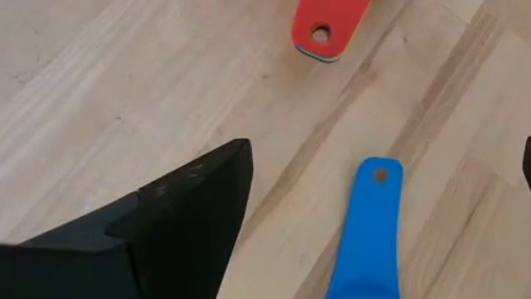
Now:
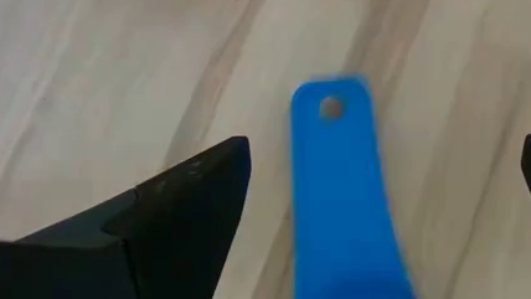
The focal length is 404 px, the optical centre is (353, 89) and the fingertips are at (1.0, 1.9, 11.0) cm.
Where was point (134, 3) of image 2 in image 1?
[280, 86]
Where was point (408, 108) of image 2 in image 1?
[418, 186]
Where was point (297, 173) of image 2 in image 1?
[351, 210]
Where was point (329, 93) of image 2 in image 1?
[380, 166]
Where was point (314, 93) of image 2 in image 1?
[372, 164]
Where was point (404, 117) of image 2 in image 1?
[415, 191]
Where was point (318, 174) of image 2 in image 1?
[362, 213]
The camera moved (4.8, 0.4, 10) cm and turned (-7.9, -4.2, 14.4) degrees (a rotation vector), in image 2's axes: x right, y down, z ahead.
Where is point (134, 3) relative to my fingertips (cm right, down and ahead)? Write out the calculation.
Same point in image 1: (280, 86)
Lens distortion: small
Without the rotation = (280, 86) rotated by (7.9, 4.2, -14.4) degrees = (304, 45)
Shift in x = 304 − 134 = 170 px
Pixels from centre = 304 − 353 = -49 px
Depth = (focal length × move right − pixels from centre × move ahead) ÷ shift = (404 × 4.8 − (-49) × 10) ÷ 170 = (1939.2 − (-490)) ÷ 170 = 2429.2 ÷ 170 = 14.3 cm
Right of the camera = (x − centre x) × depth ÷ focal length = (134 − 353) × 14.3 ÷ 404 = -7.8 cm
Down from the camera = (y − centre y) × depth ÷ focal length = (3 − 89) × 14.3 ÷ 404 = -3.0 cm
From the fingertips = (right, down, depth) − fingertips = (-7.8, -3.0, 14.3) − (1.0, 1.9, 11.0) = (-8.8, -4.9, 3.3) cm
Between the fingers? no
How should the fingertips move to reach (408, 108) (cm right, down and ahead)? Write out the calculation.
Same point in image 1: (418, 186)
Lens distortion: small
Without the rotation = (418, 186) rotated by (7.9, 4.2, -14.4) degrees = (462, 108)
Shift in x = 462 − 408 = 54 px
Pixels from centre = 462 − 353 = 109 px
Depth = (focal length × move right − pixels from centre × move ahead) ÷ shift = (404 × 4.8 − 109 × 10) ÷ 54 = (1939.2 − 1090) ÷ 54 = 849.2 ÷ 54 = 15.7 cm
Right of the camera = (x − centre x) × depth ÷ focal length = (408 − 353) × 15.7 ÷ 404 = 2.1 cm
Down from the camera = (y − centre y) × depth ÷ focal length = (108 − 89) × 15.7 ÷ 404 = 0.7 cm
From the fingertips = (right, down, depth) − fingertips = (2.1, 0.7, 15.7) − (1.0, 1.9, 11.0) = (1.1, -1.2, 4.7) cm
Between the fingers? no
